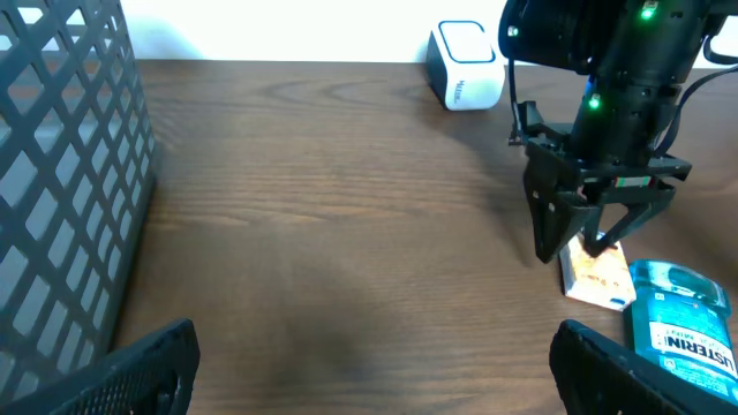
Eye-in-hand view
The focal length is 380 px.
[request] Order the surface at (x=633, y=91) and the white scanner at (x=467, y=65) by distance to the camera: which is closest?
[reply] the surface at (x=633, y=91)
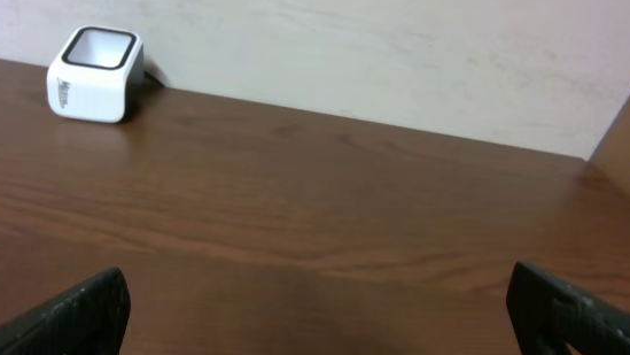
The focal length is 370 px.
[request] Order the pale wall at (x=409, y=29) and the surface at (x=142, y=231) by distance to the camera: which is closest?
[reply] the surface at (x=142, y=231)
